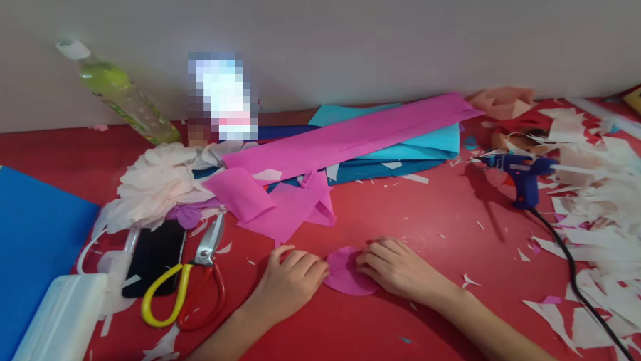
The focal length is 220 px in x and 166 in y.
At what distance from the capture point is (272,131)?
46.2 cm

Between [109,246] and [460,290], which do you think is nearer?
[460,290]

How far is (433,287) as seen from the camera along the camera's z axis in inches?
9.78

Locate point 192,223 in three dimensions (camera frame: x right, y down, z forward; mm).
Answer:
(-209, 93, 344)

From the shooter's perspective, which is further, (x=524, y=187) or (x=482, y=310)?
(x=524, y=187)

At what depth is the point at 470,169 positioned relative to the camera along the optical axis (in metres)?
0.441

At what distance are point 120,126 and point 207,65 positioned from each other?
0.306 meters

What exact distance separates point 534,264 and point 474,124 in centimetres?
37.6

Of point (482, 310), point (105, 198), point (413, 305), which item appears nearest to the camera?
point (482, 310)

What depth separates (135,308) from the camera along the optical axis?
27.0cm

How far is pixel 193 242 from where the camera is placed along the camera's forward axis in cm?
33.2

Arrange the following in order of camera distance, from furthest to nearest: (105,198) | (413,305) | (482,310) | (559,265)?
(105,198) > (559,265) > (413,305) > (482,310)

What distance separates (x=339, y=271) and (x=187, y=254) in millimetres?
235

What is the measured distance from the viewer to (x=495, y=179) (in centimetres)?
42.4

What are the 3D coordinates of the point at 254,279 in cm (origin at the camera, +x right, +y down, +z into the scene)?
(-9.5, 19.0, 29.6)

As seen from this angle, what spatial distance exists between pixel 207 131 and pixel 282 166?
0.712 feet

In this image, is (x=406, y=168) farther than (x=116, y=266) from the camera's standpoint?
Yes

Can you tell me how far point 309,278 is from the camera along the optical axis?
0.253 meters

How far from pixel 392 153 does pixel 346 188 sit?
12.9 cm

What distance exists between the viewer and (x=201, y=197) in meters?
0.367

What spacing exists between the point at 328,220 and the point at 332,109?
32.0 cm

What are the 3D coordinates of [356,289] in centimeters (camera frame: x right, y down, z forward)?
(4.9, 19.7, 28.2)

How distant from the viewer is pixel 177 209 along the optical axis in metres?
0.363
